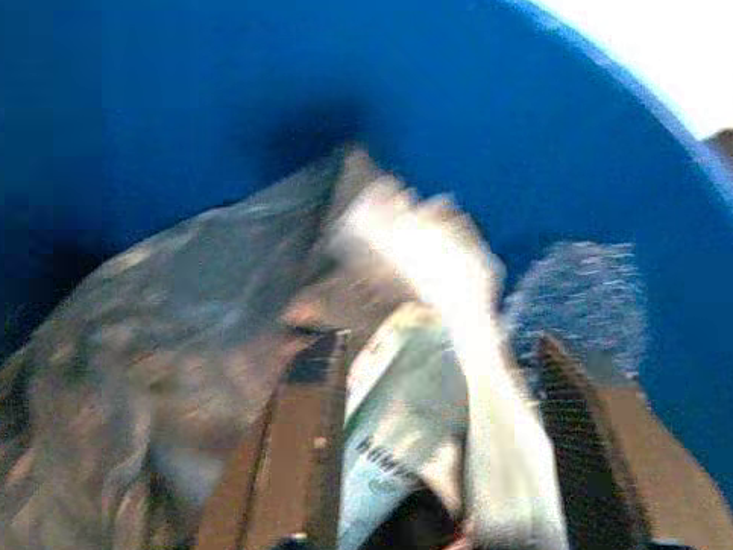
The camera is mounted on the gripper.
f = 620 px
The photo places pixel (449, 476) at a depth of 186 mm.
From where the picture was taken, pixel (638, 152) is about 231 mm away.
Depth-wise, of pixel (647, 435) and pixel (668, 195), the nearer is pixel (647, 435).
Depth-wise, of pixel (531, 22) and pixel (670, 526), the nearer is pixel (670, 526).
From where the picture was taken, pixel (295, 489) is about 72 mm away.
